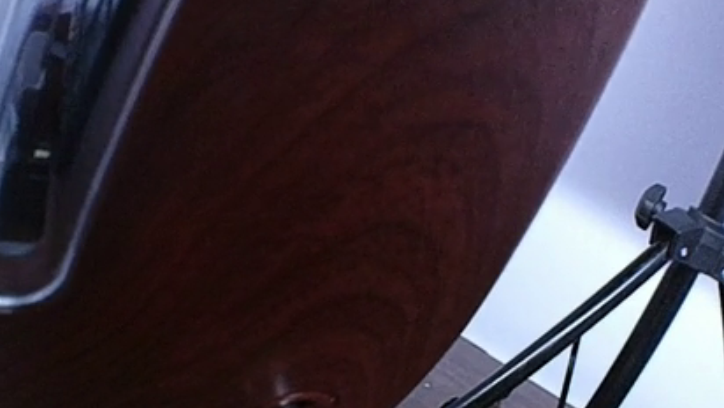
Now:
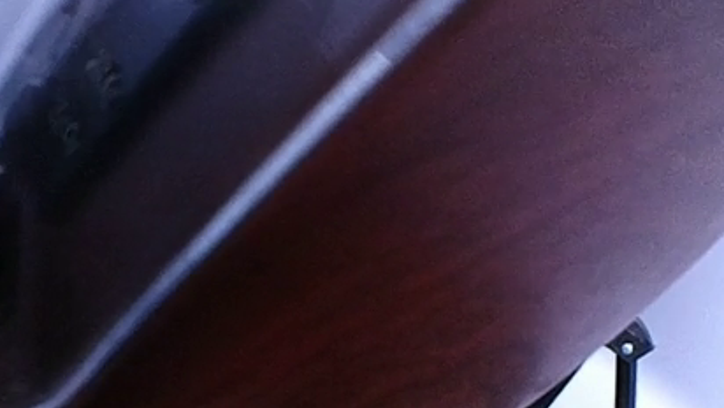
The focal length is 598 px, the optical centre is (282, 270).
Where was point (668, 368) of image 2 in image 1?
out of view
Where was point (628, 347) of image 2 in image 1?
out of view
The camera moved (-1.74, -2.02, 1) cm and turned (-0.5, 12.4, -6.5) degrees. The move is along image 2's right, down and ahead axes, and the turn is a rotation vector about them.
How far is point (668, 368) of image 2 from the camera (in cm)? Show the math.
Same point in image 1: out of view, so can't triangulate
Estimated depth ≈ 55.9 cm
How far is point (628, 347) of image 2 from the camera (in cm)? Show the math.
Same point in image 1: out of view, so can't triangulate
Estimated depth ≈ 29.1 cm
